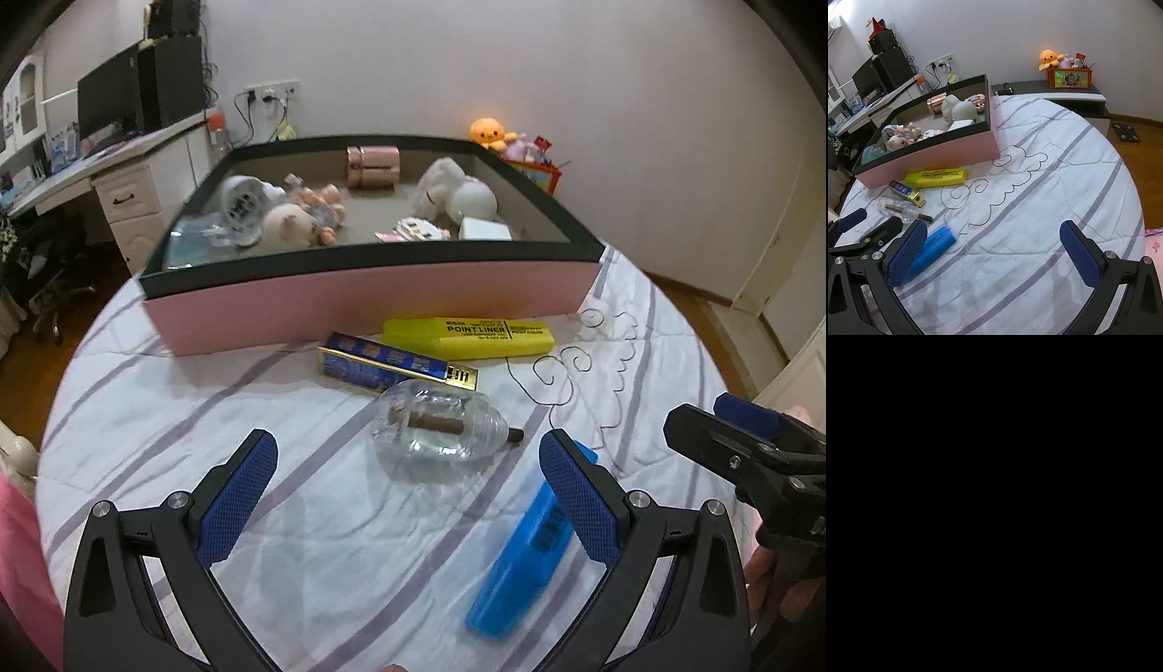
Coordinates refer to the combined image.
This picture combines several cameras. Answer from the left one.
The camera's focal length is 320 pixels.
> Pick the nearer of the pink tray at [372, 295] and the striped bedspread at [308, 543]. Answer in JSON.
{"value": "striped bedspread"}
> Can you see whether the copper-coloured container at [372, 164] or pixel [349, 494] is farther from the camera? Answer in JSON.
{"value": "copper-coloured container at [372, 164]"}
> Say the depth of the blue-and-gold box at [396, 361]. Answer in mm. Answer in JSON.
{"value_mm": 150}
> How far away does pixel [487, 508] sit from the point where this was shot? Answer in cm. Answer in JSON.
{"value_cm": 12}
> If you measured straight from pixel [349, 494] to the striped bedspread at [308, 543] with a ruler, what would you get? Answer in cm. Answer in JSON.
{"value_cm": 3}
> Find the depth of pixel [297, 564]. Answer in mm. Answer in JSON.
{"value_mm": 98}
